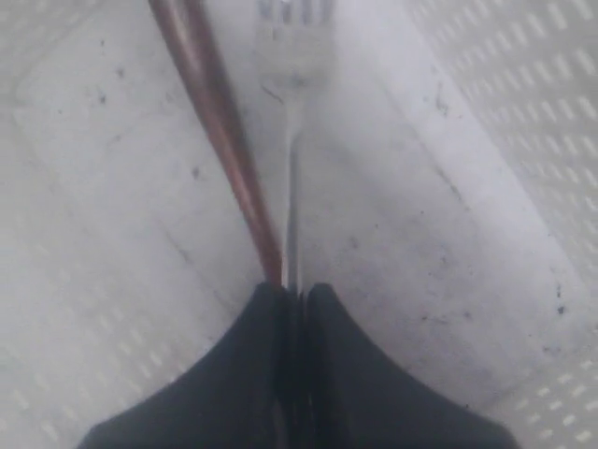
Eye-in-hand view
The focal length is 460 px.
point <242, 429>-point <258, 325> closer to camera:
Point <242, 429>.
point <383, 373> → point <258, 325> length:
1.1 inches.
point <420, 403> z-depth:
2.5 inches.
